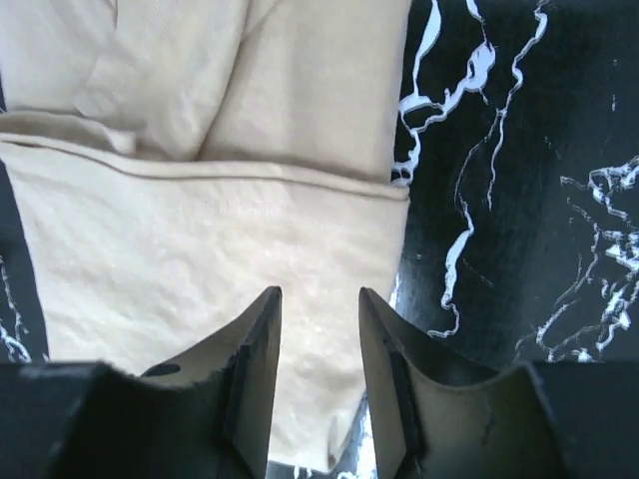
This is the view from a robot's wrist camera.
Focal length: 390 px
remaining fingertip advance to the tan cloth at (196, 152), in cm?
=> approx. 9.8 centimeters
State whether the tan cloth appears left or right of the gripper.
=> left
